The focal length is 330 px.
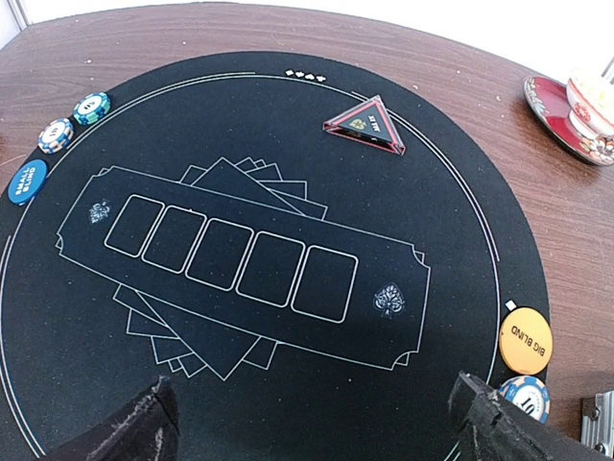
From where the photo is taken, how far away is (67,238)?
0.659ft

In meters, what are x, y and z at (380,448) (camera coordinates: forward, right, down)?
(0.153, 0.039, 0.125)

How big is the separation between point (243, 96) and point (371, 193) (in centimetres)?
15.2

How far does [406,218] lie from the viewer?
0.750 ft

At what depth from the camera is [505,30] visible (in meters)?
0.371

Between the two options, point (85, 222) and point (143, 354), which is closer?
point (143, 354)

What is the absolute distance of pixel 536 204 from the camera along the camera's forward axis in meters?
0.250

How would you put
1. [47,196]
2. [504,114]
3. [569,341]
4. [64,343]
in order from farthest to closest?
[504,114]
[47,196]
[569,341]
[64,343]

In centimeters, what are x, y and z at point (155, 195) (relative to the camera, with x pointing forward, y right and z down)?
(22.4, -11.7, -2.4)

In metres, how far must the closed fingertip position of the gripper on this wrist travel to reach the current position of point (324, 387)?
0.086

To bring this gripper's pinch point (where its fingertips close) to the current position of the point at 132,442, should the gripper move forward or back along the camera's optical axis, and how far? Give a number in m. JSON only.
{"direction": "back", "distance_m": 0.028}

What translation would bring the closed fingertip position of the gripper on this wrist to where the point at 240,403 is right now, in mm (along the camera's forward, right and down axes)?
(70, -42, 44)

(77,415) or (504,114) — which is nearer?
(77,415)

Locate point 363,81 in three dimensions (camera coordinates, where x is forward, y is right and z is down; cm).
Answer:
(30.7, 5.2, -14.9)

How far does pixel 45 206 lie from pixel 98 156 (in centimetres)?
6.5

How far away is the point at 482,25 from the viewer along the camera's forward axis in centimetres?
37.9

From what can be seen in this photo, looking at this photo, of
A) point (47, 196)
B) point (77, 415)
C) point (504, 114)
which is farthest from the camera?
point (504, 114)

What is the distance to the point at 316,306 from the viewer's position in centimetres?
19.4

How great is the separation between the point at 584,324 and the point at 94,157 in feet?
1.452

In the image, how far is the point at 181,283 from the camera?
194mm

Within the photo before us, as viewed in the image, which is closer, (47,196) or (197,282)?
(197,282)

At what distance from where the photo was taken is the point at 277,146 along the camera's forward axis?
0.254 meters

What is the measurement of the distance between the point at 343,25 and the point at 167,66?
0.764ft

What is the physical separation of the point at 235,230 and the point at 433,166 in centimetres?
16.6

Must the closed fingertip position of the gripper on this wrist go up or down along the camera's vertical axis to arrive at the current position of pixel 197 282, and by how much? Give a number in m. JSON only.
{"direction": "up", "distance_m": 0.020}

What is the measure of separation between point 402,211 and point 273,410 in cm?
15.9

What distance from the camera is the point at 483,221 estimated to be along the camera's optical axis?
233 mm
